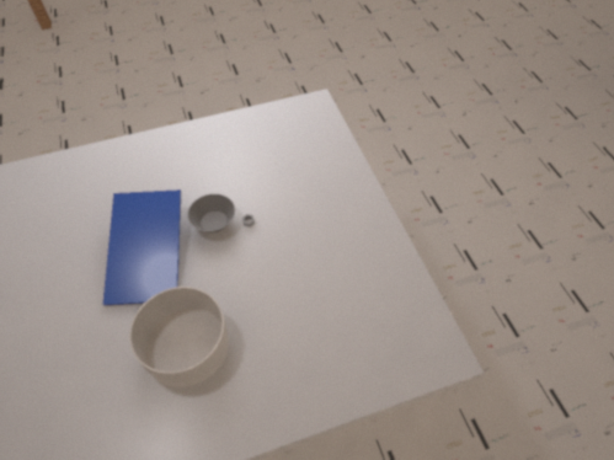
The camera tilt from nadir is 35°.
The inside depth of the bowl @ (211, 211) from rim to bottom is 4 cm.
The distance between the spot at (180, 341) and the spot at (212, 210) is 32 cm.
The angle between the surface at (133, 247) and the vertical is 76°.
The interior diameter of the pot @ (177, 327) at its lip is 16 cm.
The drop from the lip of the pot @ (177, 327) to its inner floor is 8 cm.
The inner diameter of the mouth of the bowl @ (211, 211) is 10 cm.
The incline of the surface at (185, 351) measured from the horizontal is 0°.
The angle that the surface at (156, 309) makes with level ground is 88°.
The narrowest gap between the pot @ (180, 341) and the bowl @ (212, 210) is 16 cm.
